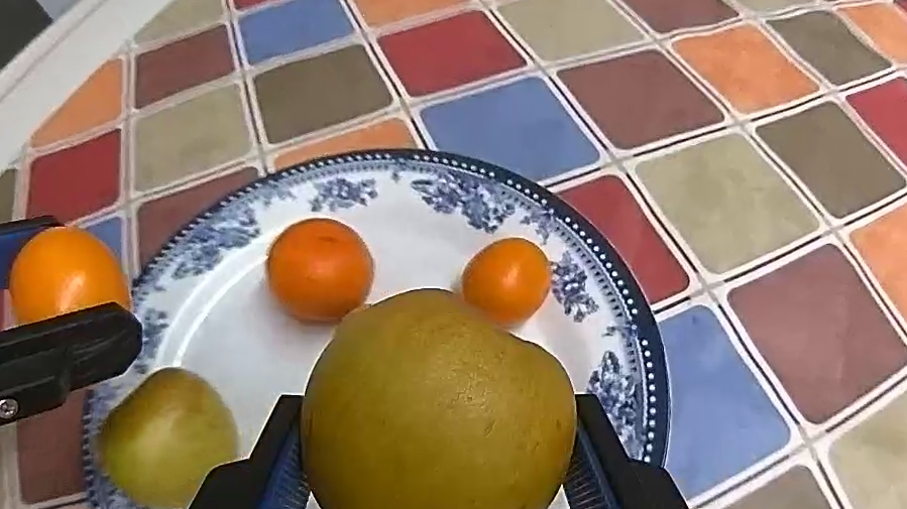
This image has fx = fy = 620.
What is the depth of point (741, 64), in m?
0.314
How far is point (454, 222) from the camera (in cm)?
25.5
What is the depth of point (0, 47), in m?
0.634
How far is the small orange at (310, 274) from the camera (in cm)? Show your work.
Real size: about 3.8 cm
Opposite edges: (277, 297), (361, 241)
Apparent size = sqrt((361 - 277)^2 + (297 - 241)^2) = 101 px
Distance from the camera = focal length * real size / apparent size = 620 * 3.8 / 101 = 23.3 cm
